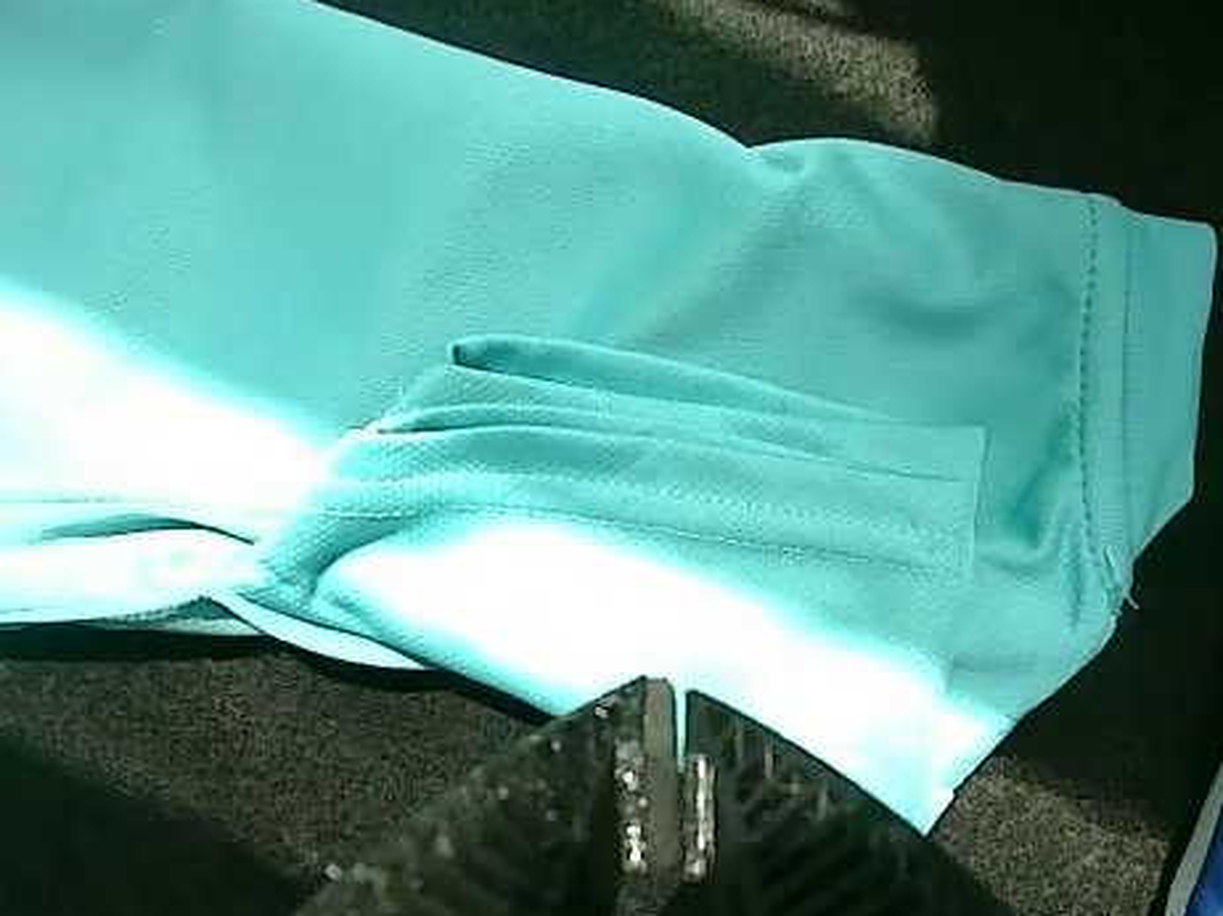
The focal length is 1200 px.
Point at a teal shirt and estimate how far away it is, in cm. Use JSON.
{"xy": [340, 334], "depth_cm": 23.4}
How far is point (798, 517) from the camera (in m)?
0.227
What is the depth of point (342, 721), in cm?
25.0
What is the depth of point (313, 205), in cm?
23.1
